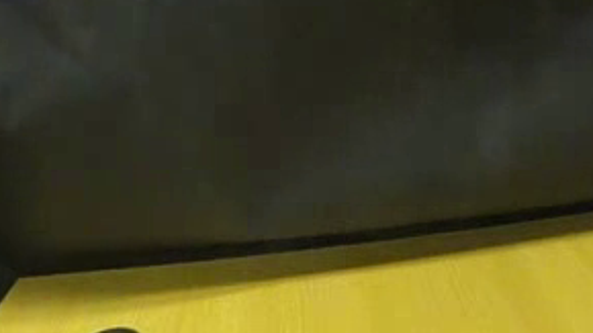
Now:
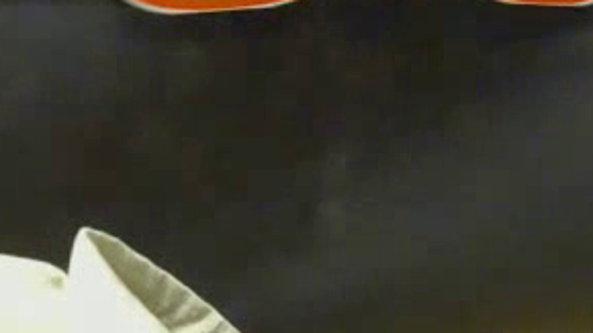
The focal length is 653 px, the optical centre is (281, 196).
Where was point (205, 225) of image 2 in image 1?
[458, 74]
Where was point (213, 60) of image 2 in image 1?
out of view
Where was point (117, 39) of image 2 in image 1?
out of view
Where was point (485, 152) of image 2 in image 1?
out of view
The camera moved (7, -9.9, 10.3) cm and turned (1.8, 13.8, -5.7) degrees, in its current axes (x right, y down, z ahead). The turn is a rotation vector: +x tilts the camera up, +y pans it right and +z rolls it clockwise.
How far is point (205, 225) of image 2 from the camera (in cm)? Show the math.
In image 1: (458, 74)
Lens distortion: too large to triangulate
Depth by eye ≈ 37.9 cm
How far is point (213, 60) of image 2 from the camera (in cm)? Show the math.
In image 1: out of view, so can't triangulate
Depth by eye ≈ 32.3 cm
